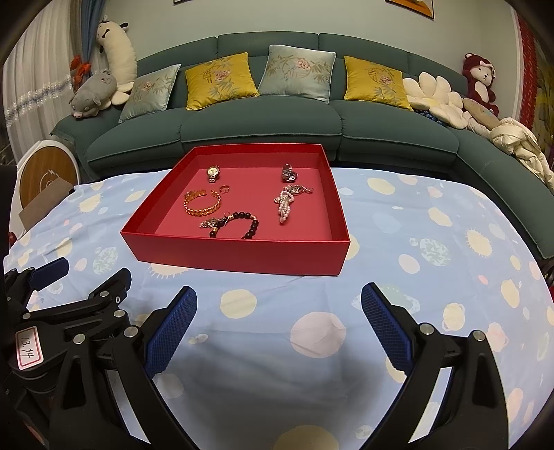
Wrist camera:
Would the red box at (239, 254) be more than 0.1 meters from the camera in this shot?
Yes
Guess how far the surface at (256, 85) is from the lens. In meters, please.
Approx. 1.080 meters
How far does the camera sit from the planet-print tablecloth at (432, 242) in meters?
Approx. 0.235 meters
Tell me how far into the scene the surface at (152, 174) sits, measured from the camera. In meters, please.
Approx. 0.394 meters
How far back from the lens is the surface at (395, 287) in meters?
Approx. 0.192 meters
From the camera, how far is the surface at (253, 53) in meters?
Approx. 1.080 meters
